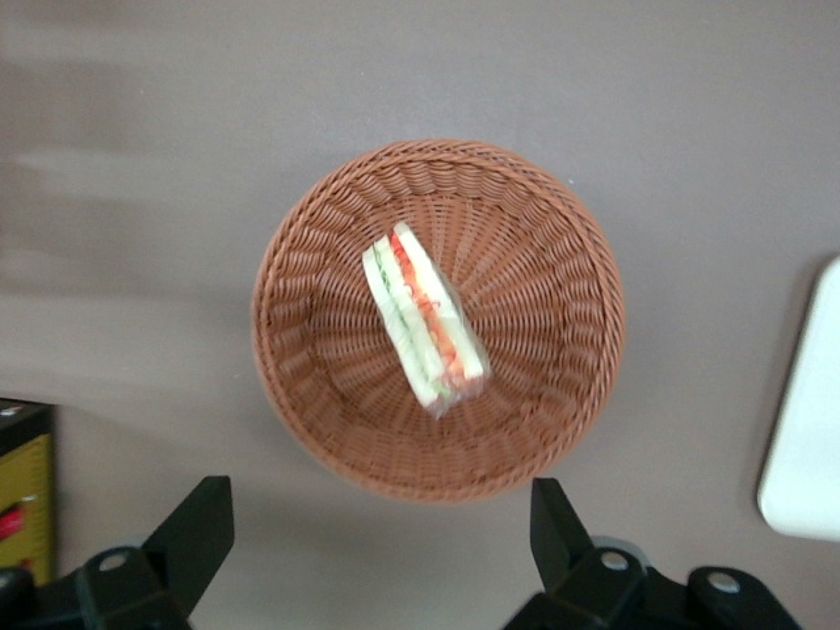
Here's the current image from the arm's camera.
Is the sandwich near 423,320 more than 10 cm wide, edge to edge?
Nope
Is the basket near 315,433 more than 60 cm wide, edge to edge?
Nope
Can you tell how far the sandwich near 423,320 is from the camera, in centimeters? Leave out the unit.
35.2
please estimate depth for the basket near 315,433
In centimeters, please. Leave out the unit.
42.7
